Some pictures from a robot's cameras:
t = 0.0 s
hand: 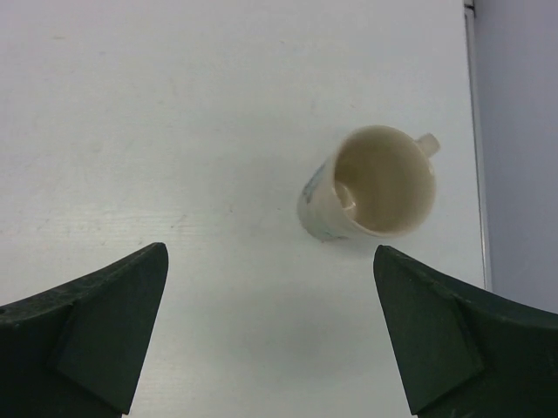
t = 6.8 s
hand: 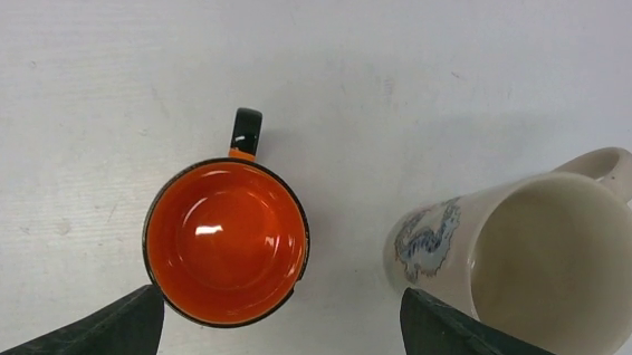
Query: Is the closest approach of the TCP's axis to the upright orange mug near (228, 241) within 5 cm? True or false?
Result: False
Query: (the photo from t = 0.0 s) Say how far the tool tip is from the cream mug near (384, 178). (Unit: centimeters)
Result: 21.7 cm
